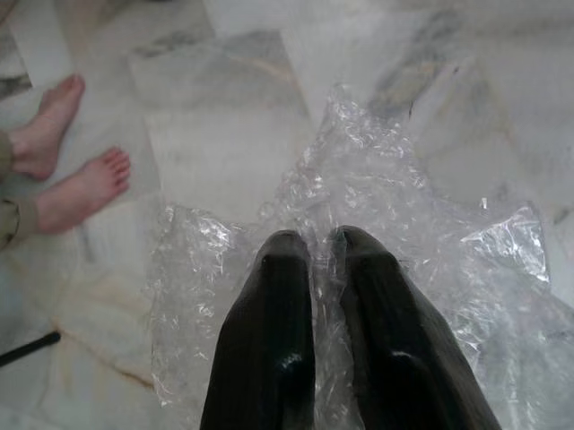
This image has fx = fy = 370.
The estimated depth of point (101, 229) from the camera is 790 mm.
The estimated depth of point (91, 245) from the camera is 796 mm.
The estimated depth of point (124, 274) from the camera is 772 mm.
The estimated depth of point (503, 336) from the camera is 99 mm.
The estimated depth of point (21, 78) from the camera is 859 mm.
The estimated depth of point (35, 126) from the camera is 776 mm.
